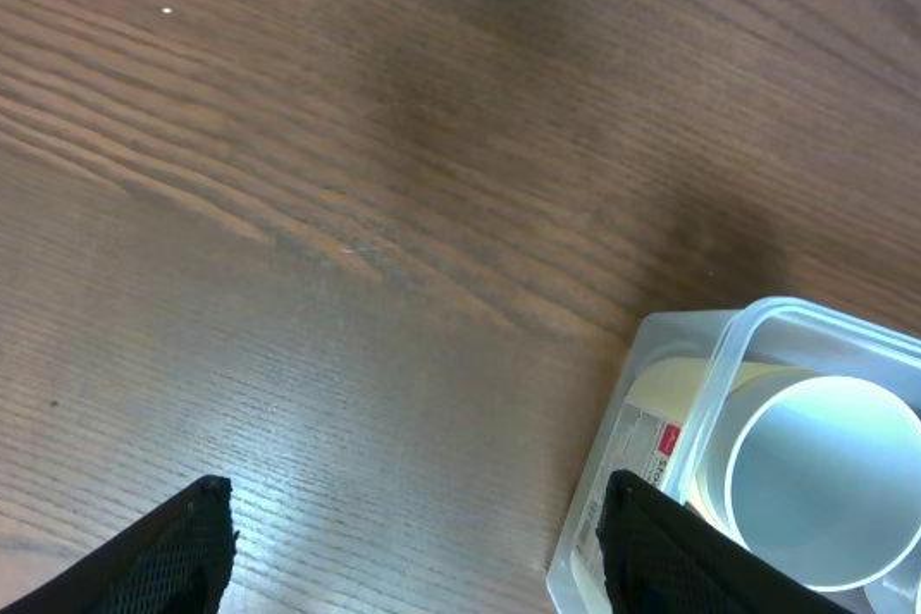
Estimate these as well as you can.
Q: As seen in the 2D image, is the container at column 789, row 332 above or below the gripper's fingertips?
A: The container at column 789, row 332 appears above the gripper's fingertips in the 2D image.
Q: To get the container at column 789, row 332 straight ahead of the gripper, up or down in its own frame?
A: In the gripper frame, pointing straight at the container at column 789, row 332 requires the gripper to move down.
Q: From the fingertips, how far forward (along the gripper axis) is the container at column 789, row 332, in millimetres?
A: Approx. 118 millimetres.
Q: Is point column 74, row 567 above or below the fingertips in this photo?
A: In the photo, point column 74, row 567 is below the fingertips.
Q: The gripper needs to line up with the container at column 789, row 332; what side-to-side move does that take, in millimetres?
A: For the container at column 789, row 332: 149 millimetres to the right.
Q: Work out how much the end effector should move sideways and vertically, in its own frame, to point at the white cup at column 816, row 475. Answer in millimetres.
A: To center the white cup at column 816, row 475 on the tool axis, the gripper moves 173 millimetres to the right and 94 millimetres down.
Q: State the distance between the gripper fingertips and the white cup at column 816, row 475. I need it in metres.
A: It's 0.224 metres.
